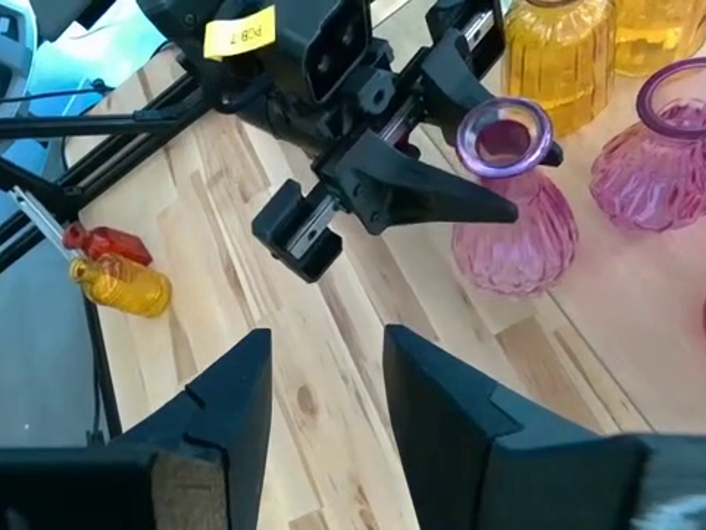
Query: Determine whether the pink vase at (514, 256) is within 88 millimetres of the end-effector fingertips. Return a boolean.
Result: false
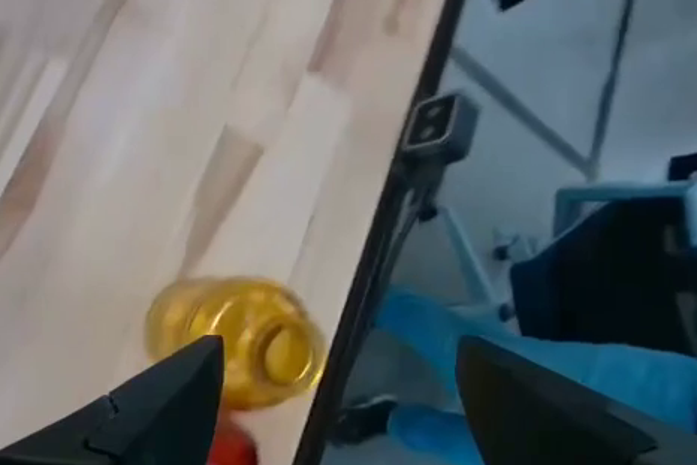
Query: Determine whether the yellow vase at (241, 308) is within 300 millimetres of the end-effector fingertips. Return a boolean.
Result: true
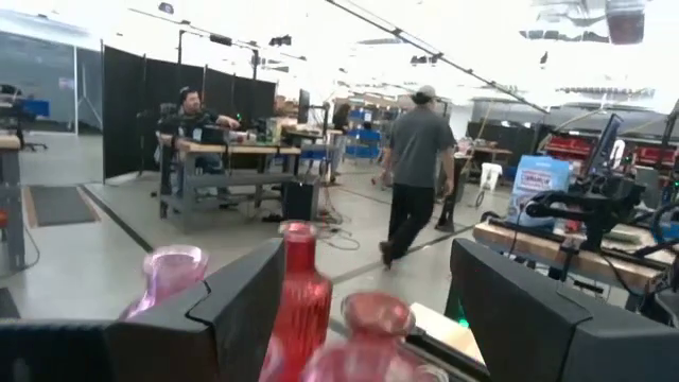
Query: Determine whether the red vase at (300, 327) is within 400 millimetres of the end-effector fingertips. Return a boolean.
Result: true
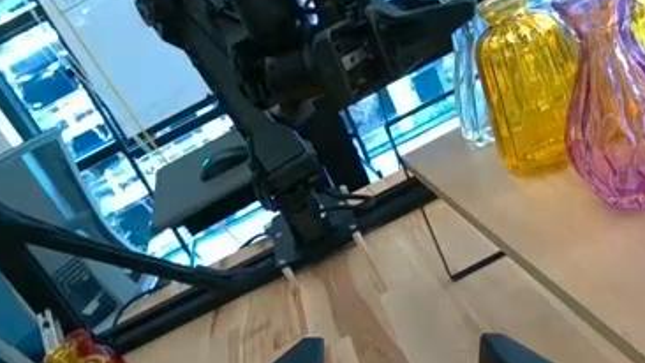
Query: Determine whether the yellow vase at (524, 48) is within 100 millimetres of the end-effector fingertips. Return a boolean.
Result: false
